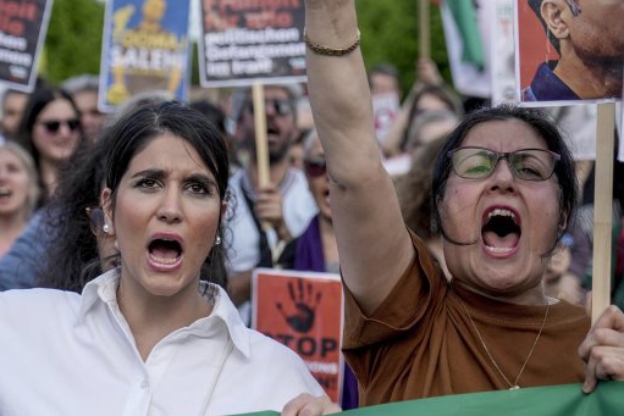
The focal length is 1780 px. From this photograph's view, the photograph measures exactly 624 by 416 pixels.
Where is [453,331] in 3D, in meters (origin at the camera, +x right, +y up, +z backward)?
(0.30, -0.26, -3.76)

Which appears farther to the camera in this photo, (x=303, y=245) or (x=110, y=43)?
(x=110, y=43)

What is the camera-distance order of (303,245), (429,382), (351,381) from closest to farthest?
1. (429,382)
2. (351,381)
3. (303,245)

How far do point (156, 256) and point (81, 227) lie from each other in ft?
4.16

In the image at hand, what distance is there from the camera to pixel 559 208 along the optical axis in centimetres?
391

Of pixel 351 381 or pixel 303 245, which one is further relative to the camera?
pixel 303 245

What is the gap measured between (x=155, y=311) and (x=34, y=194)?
13.7ft

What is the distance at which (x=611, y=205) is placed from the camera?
3799mm

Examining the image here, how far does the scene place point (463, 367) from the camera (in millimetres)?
3718

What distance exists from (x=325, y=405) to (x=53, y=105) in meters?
4.53

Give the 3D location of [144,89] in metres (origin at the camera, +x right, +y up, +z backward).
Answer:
(-1.01, 0.72, -10.73)

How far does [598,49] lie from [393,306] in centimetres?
76

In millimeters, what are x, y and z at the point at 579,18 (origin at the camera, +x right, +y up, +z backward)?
(587, 416, -3925)

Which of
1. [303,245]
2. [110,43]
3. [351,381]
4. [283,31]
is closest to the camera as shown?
[351,381]

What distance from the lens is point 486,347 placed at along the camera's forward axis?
3.74 metres

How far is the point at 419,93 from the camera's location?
11.7m

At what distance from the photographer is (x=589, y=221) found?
795cm

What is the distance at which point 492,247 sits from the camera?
3800 millimetres

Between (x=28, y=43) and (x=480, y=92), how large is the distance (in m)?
3.53

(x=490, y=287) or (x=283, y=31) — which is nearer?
(x=490, y=287)

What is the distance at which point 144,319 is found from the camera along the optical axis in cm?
372

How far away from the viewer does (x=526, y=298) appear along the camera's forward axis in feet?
12.6

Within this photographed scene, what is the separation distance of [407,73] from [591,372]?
5624 centimetres
